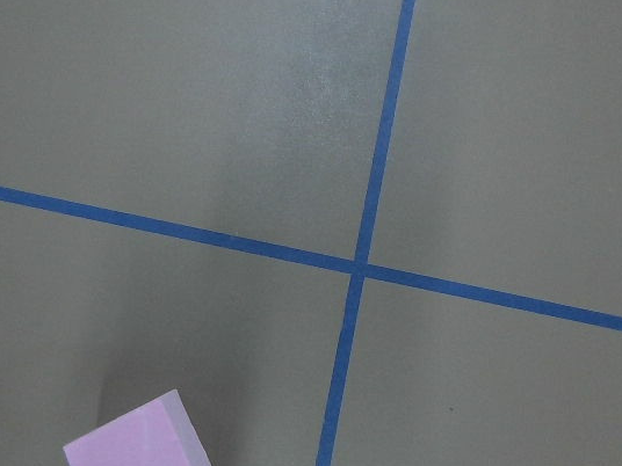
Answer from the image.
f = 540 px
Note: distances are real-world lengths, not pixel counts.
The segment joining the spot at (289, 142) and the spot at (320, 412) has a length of 0.199 metres.
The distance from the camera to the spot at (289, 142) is 0.408 metres.
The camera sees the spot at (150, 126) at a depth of 0.401 metres.
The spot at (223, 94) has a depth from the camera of 0.410 metres.
